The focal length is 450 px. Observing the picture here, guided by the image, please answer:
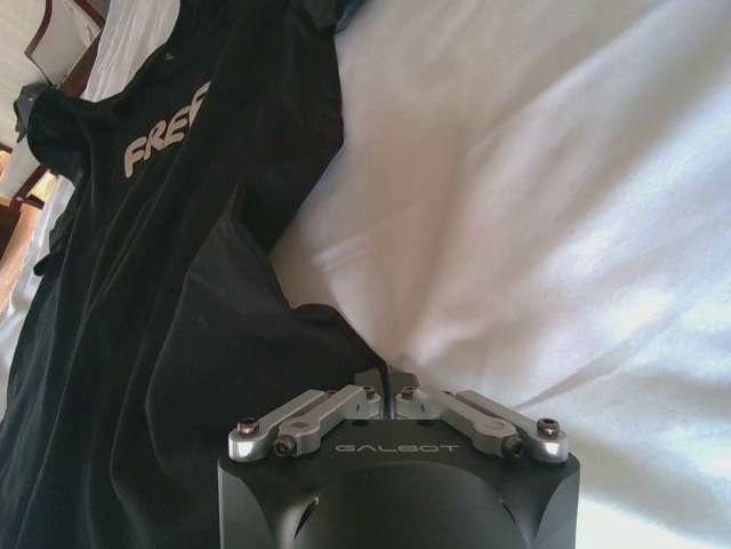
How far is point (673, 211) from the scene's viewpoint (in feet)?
0.531

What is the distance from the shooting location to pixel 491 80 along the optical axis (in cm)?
23.7

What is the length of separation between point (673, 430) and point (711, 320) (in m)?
0.038

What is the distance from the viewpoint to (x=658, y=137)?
173 mm

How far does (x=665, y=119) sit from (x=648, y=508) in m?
0.142

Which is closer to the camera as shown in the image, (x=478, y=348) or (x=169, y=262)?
(x=478, y=348)

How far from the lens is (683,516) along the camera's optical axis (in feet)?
0.450

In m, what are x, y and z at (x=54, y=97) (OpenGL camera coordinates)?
(-0.394, 0.232, -0.571)

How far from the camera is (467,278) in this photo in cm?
20.6

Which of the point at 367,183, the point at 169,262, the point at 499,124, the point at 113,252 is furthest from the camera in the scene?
the point at 113,252

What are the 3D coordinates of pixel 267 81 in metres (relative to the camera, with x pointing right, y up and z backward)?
(-0.079, 0.167, -0.380)

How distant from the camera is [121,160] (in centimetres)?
54.0

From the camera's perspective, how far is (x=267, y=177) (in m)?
0.292

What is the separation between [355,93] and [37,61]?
3.901 meters

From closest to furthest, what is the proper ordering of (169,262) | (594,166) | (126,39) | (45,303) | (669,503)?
(669,503) < (594,166) < (169,262) < (45,303) < (126,39)

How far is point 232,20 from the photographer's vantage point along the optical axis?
18.87 inches

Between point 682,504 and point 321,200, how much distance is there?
23.1cm

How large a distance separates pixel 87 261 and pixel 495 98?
44.0 centimetres

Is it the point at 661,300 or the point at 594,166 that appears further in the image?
the point at 594,166

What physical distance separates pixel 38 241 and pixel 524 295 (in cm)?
73.6

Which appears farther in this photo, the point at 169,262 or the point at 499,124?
the point at 169,262

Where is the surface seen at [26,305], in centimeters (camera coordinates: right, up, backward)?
(-44.2, -3.8, -58.8)

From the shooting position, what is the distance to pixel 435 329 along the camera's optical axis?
20.7 cm
